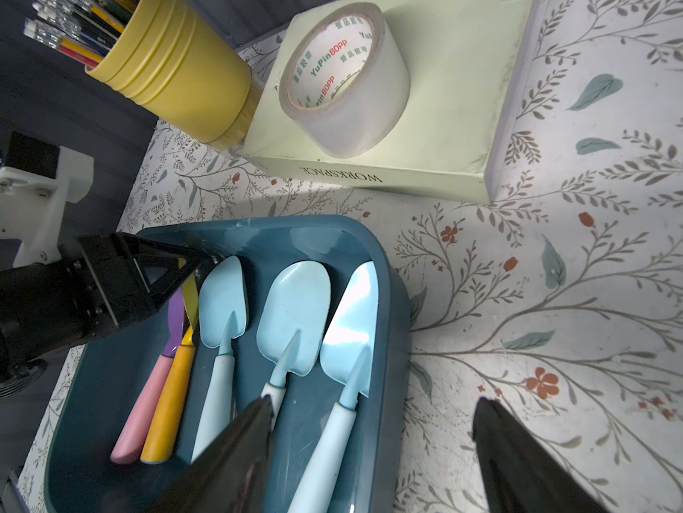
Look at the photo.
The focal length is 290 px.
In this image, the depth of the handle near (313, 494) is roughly 19 centimetres.
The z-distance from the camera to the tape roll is 26 centimetres.
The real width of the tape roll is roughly 9 centimetres.
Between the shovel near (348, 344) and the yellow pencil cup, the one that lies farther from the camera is the yellow pencil cup.
